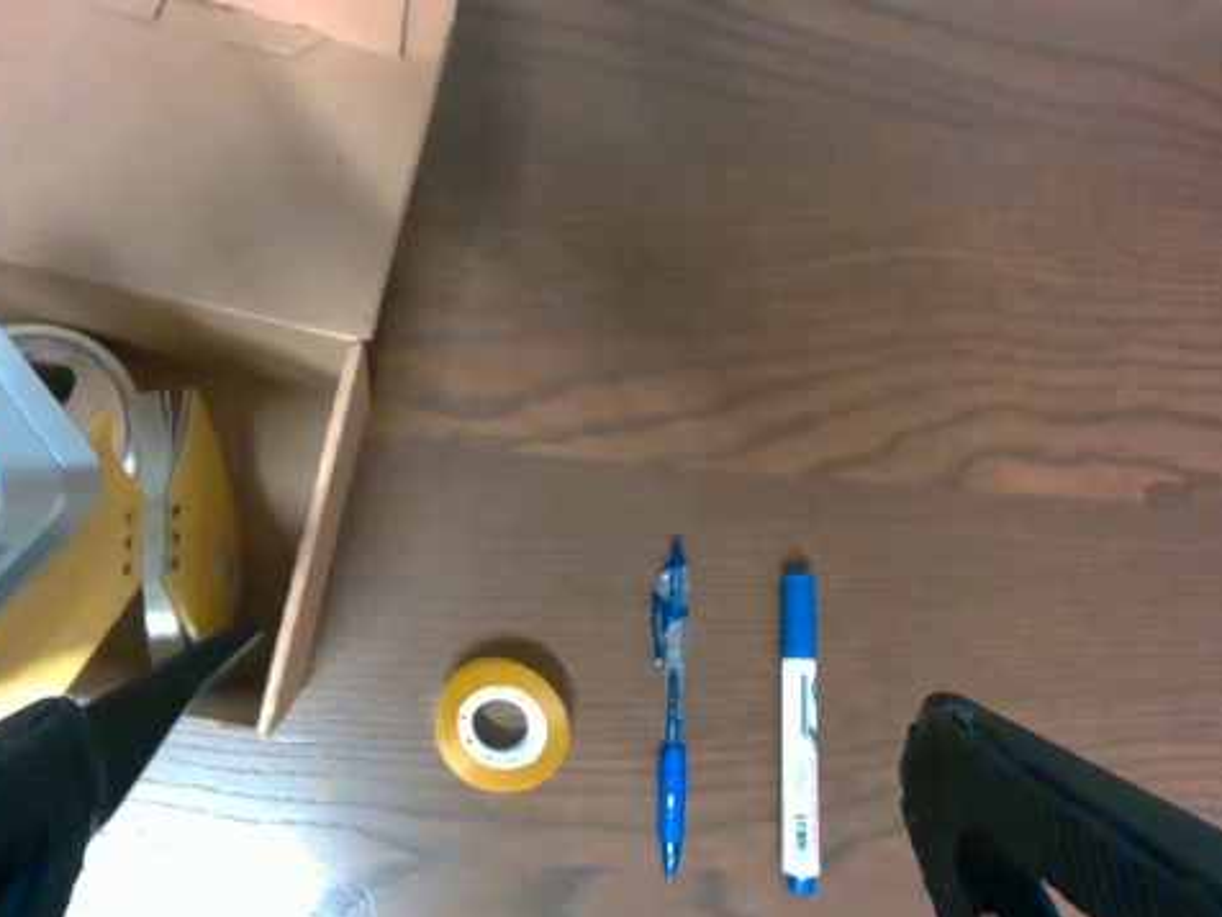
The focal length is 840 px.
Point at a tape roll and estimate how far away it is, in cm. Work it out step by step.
Position in the image: (509, 769)
Edge pixels: (501, 658), (501, 792)
Size in the image = 792 - 658 = 134 px
Actual size: about 5.5 cm
Depth = focal length * actual size / size in the image = 840 * 5.5 / 134 = 34.5 cm
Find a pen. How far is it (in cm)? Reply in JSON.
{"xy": [668, 607], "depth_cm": 37.7}
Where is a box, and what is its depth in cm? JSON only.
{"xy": [116, 175], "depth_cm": 29.0}
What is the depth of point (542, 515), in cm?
38.2
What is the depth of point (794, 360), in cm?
40.6
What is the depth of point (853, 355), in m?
0.41
